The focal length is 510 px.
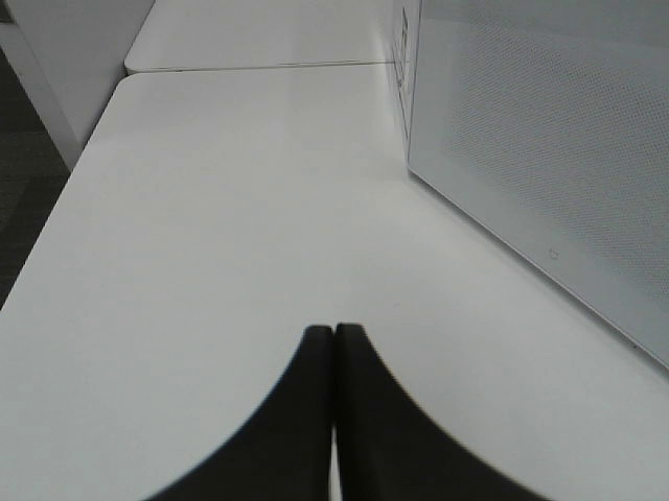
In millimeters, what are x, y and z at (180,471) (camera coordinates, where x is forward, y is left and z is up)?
(351, 103, -165)

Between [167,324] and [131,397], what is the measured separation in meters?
0.06

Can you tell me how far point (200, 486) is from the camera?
6.0 cm

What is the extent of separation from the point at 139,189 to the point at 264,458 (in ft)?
1.71

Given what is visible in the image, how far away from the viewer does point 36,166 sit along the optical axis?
186.9 centimetres

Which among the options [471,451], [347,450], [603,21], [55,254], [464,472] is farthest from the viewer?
[55,254]

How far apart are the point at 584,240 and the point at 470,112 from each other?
0.432ft

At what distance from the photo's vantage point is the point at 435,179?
19.75 inches

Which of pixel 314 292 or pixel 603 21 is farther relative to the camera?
pixel 314 292

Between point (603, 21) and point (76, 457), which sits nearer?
point (603, 21)

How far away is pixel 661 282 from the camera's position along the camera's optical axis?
1.107ft

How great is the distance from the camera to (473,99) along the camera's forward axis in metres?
0.41

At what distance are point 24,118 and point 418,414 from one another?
2.31 metres

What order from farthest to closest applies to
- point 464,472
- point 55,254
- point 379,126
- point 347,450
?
point 379,126 > point 55,254 > point 347,450 > point 464,472

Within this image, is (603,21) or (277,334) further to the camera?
(277,334)

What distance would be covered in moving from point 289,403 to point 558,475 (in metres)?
0.33

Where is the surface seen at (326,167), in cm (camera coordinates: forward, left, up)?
(55.5, 0.6, 6.5)

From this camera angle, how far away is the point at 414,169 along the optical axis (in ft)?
1.72

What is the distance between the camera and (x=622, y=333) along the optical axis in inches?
15.95

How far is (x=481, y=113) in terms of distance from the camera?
1.342ft

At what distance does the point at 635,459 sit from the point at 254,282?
310 millimetres

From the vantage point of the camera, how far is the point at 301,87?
66.1cm

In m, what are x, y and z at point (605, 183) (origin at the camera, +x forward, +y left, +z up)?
(0.337, -0.177, 0.029)
